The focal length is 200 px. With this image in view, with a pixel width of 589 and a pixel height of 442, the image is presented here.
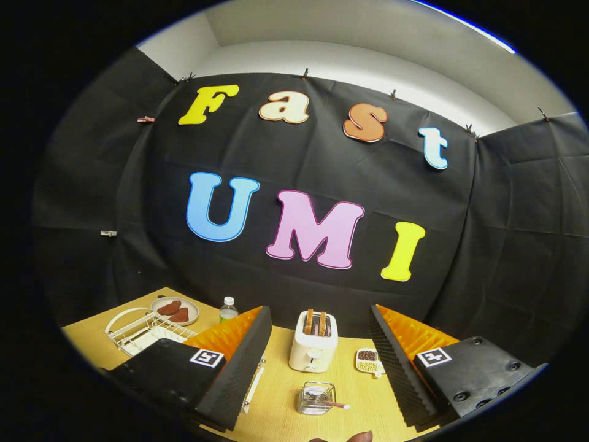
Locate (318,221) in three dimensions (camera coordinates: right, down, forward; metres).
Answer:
(0.095, 0.001, 0.792)

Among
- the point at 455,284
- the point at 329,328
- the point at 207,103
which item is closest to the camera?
the point at 329,328

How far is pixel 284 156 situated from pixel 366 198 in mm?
399

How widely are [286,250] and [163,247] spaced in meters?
0.61

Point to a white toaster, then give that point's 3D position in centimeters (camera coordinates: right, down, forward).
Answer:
[312, 343], at (3.4, 36.2, 42.8)

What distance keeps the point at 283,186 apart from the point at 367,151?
40.5 cm

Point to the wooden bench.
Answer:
(276, 417)

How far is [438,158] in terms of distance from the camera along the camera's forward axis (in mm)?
773

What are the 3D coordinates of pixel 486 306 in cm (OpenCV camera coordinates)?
(83.2, 43.3, 49.2)

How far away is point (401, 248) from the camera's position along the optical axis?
2.557 ft

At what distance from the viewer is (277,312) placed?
30.83 inches

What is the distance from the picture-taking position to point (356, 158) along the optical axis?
2.604 ft

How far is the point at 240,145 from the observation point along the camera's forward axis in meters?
0.81

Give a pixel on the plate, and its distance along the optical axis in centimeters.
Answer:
(183,302), 69.6 centimeters

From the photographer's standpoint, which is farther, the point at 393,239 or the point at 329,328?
the point at 393,239

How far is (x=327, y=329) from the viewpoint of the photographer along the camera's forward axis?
0.51 metres

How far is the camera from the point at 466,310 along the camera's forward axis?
0.58 metres

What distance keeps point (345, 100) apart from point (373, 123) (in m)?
0.20

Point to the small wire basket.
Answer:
[316, 398]

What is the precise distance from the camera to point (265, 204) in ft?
2.62

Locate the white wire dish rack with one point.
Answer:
[140,332]

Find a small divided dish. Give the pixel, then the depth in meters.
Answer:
(368, 361), 0.480 meters

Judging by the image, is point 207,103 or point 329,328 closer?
point 329,328
